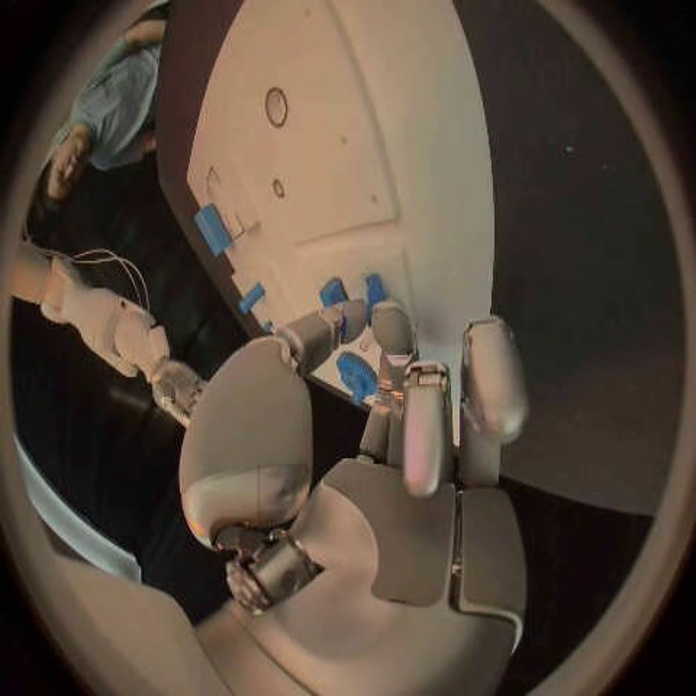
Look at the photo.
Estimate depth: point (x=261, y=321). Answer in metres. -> I'd estimate 0.340 metres.
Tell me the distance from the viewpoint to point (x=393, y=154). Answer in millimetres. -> Maybe 79 millimetres.
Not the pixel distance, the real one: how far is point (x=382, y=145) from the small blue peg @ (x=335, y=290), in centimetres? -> That's roughly 9.0 centimetres.
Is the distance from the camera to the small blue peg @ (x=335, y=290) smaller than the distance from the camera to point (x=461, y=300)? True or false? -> False.
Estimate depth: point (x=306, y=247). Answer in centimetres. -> It's roughly 16.1 centimetres from the lens.
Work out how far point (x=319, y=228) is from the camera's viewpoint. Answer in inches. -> Somewhere near 5.2 inches.
